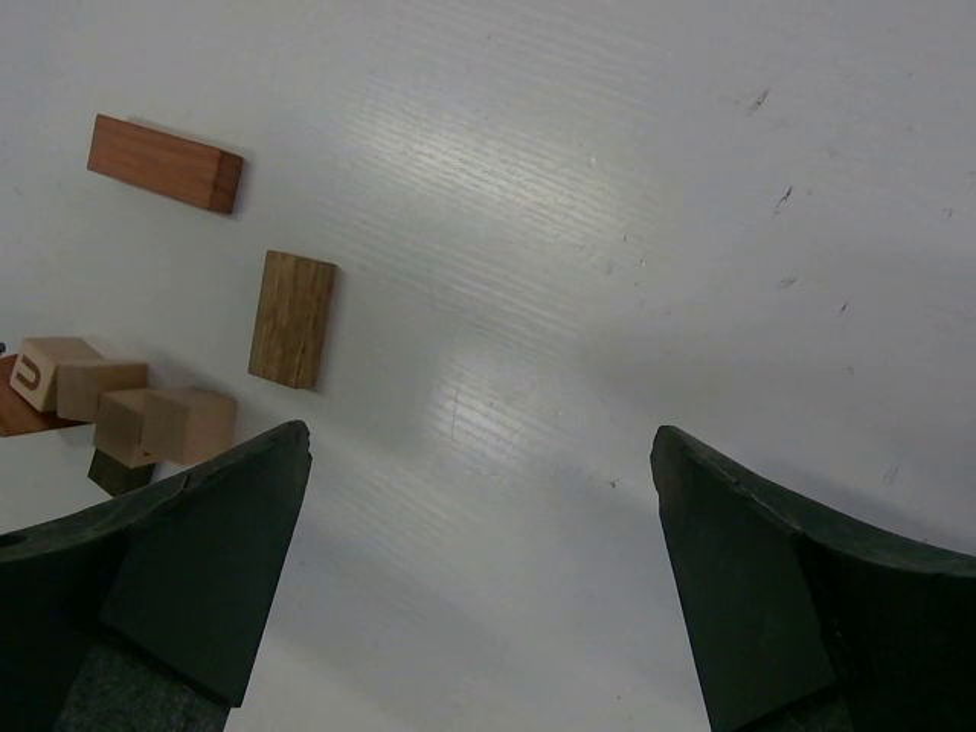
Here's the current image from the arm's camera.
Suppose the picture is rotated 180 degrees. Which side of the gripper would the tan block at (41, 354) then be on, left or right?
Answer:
right
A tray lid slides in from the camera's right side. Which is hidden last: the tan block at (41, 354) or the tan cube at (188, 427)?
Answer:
the tan block
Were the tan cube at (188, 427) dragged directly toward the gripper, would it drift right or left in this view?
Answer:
right
